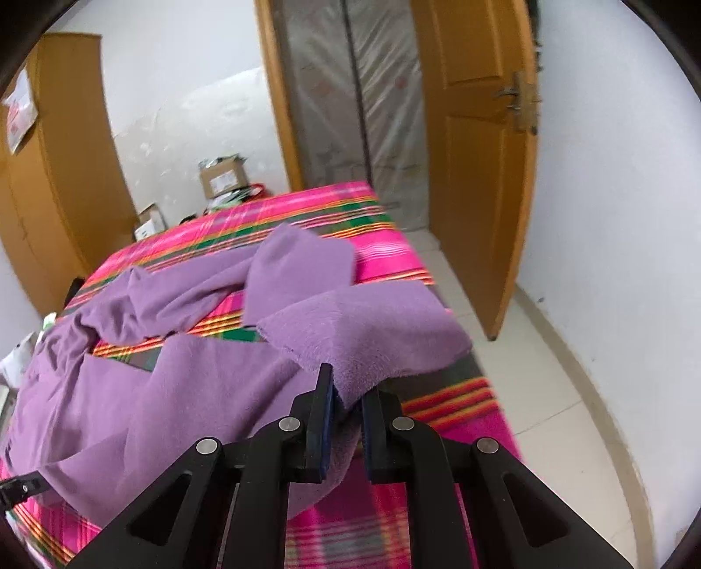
- Would pixel <185, 362> be farther from the viewpoint than pixel <351, 394>? (yes/no)
- yes
- Would pixel <207, 390> be farther from the viewpoint than pixel <530, 419>? (yes/no)
- no
- Would pixel <424, 261> be farther from the viewpoint than pixel <211, 290>? (yes/no)
- yes
- More than 200 cm between the camera and pixel <221, 192>? (yes/no)
- no
- Give an estimate of the distance between pixel <207, 390> and pixel <530, 419>. Report lengths in centimetres.
- about 100.2 cm
- Could you work out the distance between pixel <351, 394> and pixel <221, 192> (centimetres)?
- about 130.4 cm
- What's the length of the vector from pixel <211, 290> to pixel <185, 362> (centimetres)?
- about 13.2 cm
